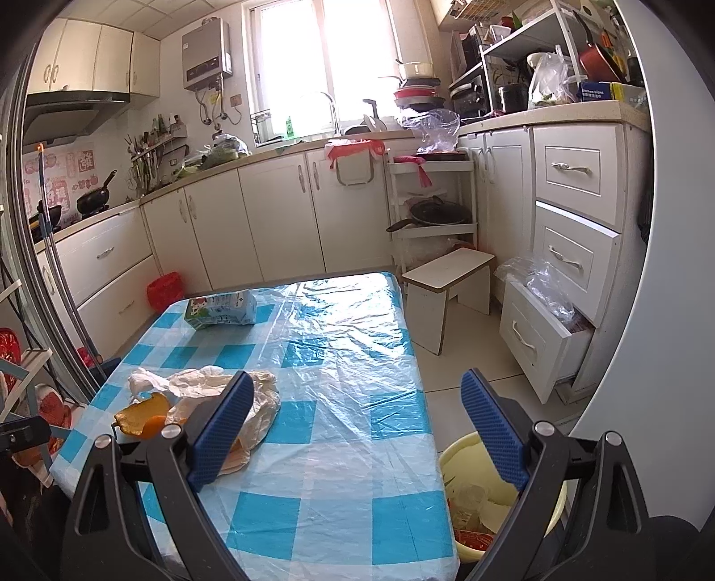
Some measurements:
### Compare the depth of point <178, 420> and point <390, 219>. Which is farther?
point <390, 219>

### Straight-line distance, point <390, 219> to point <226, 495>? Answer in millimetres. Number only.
1316

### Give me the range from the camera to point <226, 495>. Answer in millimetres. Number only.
172

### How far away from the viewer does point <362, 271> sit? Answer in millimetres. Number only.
1481

